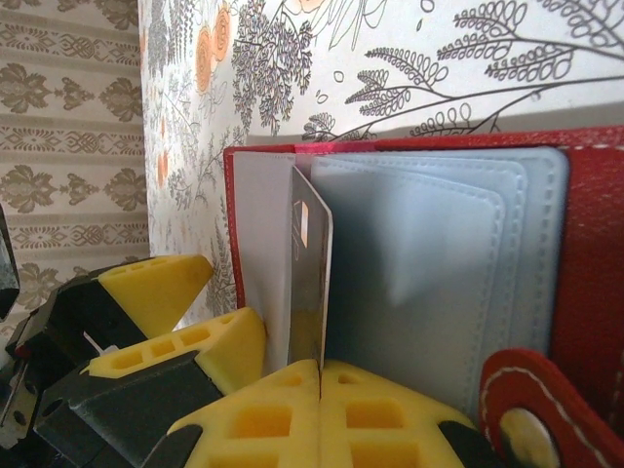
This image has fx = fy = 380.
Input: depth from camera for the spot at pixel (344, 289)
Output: About 4.2 in from the camera.
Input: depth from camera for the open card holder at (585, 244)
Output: About 2.0 in from the camera.
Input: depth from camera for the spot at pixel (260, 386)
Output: About 3.0 in from the camera.
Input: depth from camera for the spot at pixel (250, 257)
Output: About 6.7 in from the camera.
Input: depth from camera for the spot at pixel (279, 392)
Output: About 2.9 in from the camera.
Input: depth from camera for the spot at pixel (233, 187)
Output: About 6.5 in from the camera.
